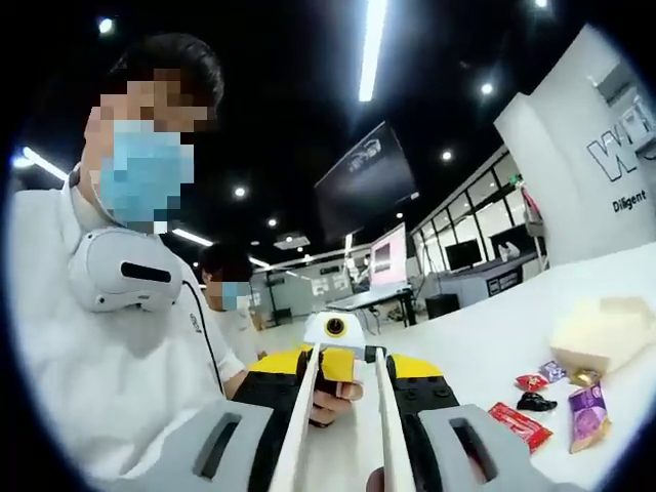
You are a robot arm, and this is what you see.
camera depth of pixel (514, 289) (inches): 26
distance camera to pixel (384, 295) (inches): 30
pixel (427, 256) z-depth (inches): 224
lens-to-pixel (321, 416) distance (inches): 7
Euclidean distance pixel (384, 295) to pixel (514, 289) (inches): 22
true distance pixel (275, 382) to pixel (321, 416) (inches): 7
